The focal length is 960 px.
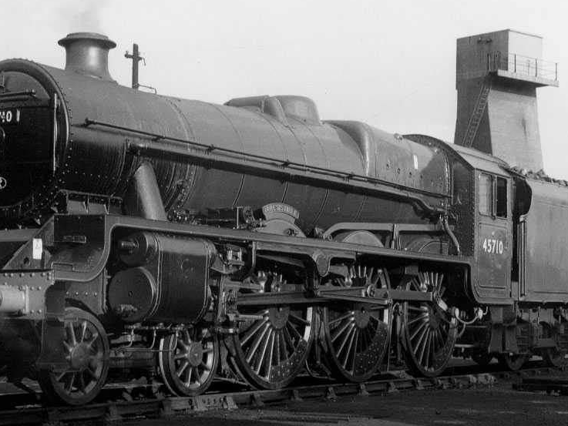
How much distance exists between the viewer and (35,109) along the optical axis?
373 inches

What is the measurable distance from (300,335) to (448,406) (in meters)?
2.05

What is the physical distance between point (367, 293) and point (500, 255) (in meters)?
4.02

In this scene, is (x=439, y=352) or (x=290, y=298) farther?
(x=439, y=352)

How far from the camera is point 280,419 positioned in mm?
9483

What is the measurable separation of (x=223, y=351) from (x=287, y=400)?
957mm

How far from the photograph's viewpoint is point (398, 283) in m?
14.0

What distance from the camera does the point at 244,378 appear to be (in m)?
11.2

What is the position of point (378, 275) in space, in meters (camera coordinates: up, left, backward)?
(-0.87, -1.32, -13.38)

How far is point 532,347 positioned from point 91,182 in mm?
9910

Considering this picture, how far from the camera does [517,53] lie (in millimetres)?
55201

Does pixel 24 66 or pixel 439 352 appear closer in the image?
pixel 24 66

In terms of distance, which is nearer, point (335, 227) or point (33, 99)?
point (33, 99)

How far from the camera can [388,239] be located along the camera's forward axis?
1403 centimetres

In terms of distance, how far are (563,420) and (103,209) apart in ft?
17.2

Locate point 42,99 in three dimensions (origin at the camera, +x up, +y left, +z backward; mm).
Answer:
(1122, 2387, -9440)

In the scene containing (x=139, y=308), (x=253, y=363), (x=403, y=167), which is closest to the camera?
(x=139, y=308)

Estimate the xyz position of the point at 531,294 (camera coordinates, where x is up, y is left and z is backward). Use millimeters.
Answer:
(-1401, -4234, -16577)

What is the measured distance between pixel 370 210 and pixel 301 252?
2.43 metres

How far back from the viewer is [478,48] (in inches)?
2177

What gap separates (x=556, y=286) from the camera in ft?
57.4

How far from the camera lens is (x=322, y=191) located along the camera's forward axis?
41.0 ft

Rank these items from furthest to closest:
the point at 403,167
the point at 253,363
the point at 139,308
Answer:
the point at 403,167, the point at 253,363, the point at 139,308
